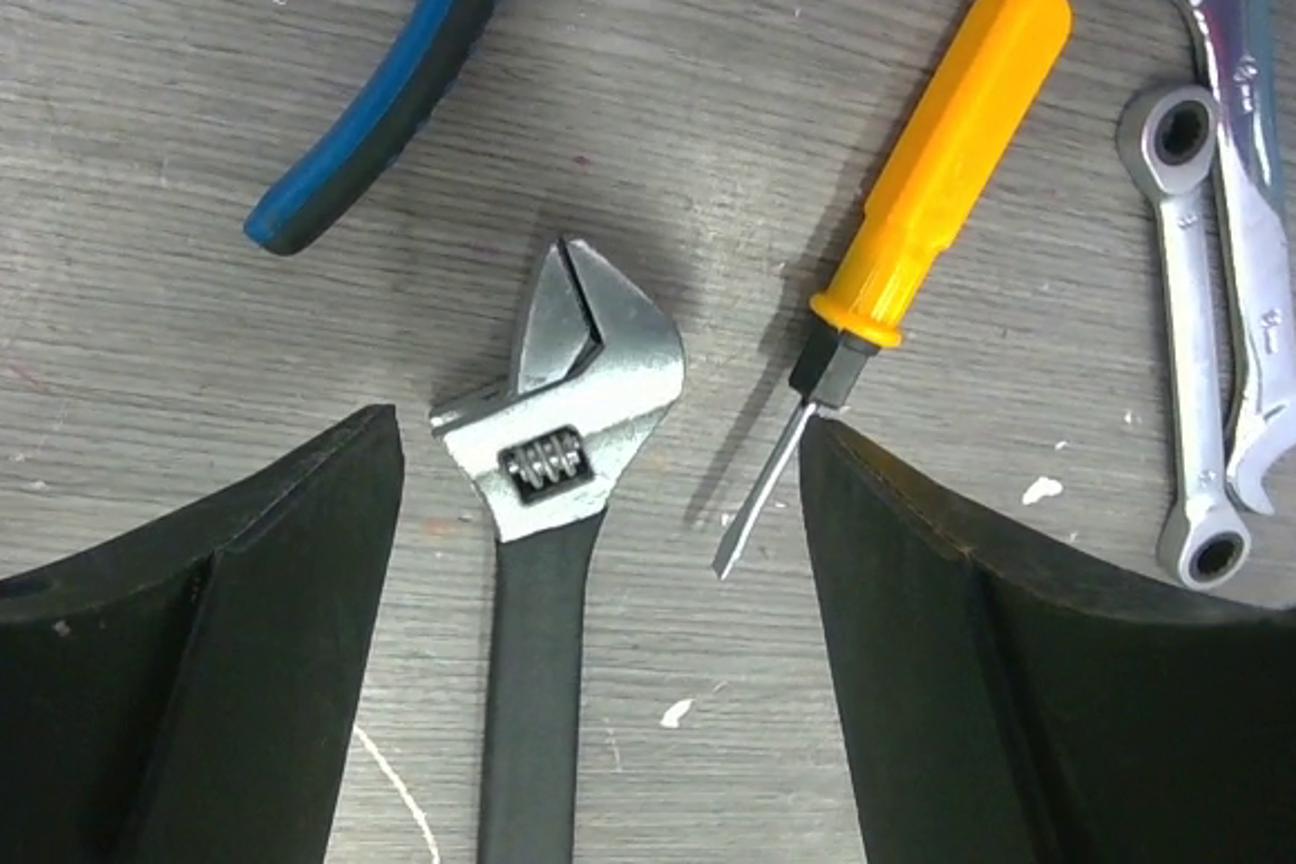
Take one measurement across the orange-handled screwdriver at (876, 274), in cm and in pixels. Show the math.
Real size ≈ 1.5 cm
Opposite edges: (846, 258), (915, 296)
Size in the image = √((915 - 846)² + (296 - 258)²) = 79 px
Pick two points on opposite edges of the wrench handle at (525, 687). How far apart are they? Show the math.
Real size ≈ 2.1 cm
Opposite edges: (489, 684), (580, 692)
Size in the image = √((580 - 489)² + (692 - 684)²) = 91 px
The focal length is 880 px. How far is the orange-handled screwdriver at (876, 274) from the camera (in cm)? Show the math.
Depth = focal length · real size / size in the image = 880 · 1.5 / 79 = 16.7 cm
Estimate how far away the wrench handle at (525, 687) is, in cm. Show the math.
Depth = focal length · real size / size in the image = 880 · 2.1 / 91 = 20.3 cm
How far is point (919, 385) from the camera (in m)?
0.20
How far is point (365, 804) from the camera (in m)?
0.21
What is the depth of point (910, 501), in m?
0.10
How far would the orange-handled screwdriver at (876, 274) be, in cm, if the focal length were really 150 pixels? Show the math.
Depth = focal length · real size / size in the image = 150 · 1.5 / 79 = 2.8 cm
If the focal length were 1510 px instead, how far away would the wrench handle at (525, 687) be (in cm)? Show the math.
Depth = focal length · real size / size in the image = 1510 · 2.1 / 91 = 34.8 cm
